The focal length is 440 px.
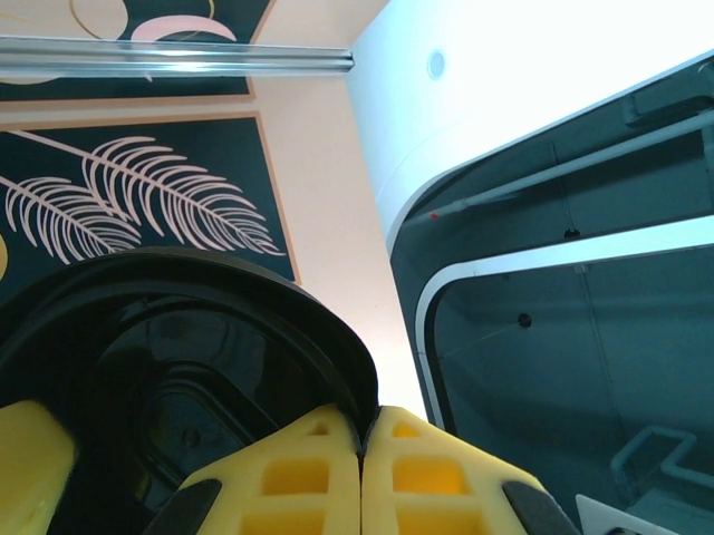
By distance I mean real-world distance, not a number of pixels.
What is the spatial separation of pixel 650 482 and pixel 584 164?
1.46 metres

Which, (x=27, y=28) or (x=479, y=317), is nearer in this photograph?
(x=27, y=28)

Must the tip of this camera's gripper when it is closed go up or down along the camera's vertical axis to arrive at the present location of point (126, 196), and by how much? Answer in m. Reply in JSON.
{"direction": "up", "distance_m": 0.151}

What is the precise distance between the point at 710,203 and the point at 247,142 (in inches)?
63.15

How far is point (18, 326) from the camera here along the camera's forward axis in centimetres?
8.6

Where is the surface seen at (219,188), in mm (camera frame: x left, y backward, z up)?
(234, -760, 140)

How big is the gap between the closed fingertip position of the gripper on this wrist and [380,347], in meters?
0.80

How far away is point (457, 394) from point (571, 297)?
3.274 feet

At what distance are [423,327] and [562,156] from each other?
1.29 meters

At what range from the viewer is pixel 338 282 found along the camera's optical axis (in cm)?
84.8

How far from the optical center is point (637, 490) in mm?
2027

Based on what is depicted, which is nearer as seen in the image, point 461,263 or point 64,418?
point 64,418

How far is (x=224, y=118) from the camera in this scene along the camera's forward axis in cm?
77.8

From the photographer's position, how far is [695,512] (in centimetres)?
185.1

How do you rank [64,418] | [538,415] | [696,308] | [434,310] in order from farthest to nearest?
[434,310] → [538,415] → [696,308] → [64,418]

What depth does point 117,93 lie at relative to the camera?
703 mm

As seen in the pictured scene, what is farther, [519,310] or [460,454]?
[519,310]

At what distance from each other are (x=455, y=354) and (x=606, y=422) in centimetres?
82.8

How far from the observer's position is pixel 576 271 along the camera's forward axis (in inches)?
75.91

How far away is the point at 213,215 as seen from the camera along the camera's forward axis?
75.1 cm

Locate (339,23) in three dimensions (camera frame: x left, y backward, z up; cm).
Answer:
(2.7, -78.0, 43.8)

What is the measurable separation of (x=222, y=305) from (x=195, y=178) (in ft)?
2.34

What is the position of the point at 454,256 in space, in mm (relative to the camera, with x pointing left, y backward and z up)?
(-543, -2406, 72)

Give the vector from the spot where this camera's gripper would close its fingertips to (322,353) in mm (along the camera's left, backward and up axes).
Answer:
(8, -2, 16)

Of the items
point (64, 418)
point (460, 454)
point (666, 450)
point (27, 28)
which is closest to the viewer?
point (460, 454)

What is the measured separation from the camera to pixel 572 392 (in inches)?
82.90

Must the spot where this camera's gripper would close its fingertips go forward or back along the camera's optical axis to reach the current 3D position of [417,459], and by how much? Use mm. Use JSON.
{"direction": "back", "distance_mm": 22}
